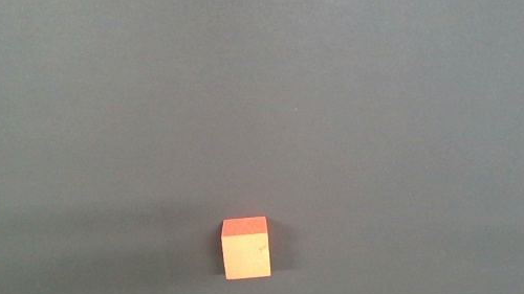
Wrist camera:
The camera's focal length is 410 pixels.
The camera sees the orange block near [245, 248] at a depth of 0.53 m.
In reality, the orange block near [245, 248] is 0.06 m wide.
